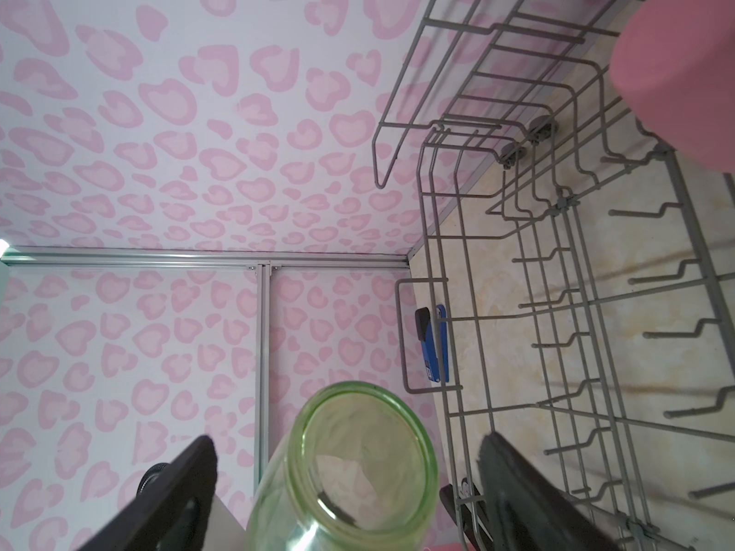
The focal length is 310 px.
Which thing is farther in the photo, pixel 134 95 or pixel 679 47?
pixel 134 95

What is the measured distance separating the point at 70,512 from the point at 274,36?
83.0 centimetres

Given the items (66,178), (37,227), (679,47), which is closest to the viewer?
(679,47)

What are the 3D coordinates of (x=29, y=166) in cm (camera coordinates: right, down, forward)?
(-56.0, -16.9, 46.7)

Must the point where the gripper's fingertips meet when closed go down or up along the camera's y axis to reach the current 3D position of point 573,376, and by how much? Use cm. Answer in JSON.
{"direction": "down", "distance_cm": 6.6}

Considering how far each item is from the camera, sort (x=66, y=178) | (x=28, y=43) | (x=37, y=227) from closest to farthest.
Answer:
1. (x=28, y=43)
2. (x=66, y=178)
3. (x=37, y=227)

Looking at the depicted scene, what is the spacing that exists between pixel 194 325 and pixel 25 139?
42.3 centimetres

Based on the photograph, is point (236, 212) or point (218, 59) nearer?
point (218, 59)

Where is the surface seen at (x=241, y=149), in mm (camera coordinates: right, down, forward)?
(-211, -196, 500)

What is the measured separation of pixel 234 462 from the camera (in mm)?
630

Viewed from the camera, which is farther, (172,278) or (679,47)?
(172,278)

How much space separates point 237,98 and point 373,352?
60.7cm

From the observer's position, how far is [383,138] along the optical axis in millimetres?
516

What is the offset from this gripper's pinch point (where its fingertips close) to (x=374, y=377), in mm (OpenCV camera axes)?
(22, 193, 694)

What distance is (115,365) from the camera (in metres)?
0.628

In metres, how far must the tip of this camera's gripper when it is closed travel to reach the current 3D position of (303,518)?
0.033

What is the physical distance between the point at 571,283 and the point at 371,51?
370 mm

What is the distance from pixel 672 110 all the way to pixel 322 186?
0.498 m

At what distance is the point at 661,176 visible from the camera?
1.039 ft

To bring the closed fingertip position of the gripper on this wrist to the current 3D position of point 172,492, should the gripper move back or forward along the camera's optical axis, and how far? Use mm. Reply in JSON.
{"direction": "back", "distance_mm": 25}

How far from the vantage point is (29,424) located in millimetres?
551

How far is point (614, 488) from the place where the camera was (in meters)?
0.355

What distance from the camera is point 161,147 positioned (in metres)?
0.474

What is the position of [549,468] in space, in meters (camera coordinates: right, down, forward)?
(0.244, 0.245, 0.435)

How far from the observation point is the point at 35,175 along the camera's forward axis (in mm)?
482

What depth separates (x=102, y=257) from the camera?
67.0cm

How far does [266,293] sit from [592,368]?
2.097 feet
